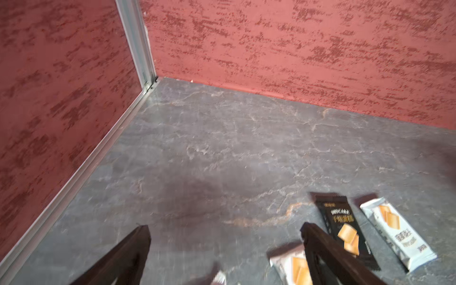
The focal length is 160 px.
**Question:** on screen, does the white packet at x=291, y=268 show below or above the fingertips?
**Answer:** below

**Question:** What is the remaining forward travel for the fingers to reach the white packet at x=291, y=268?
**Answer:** around 4.0 centimetres

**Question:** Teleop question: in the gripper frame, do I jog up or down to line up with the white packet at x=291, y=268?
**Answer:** down

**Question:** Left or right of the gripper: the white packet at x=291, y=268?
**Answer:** right

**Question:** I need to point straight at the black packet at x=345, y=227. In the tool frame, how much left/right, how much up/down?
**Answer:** 16.4 centimetres right, then 10.9 centimetres down

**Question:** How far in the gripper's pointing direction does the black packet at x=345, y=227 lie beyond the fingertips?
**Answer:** around 8.3 centimetres

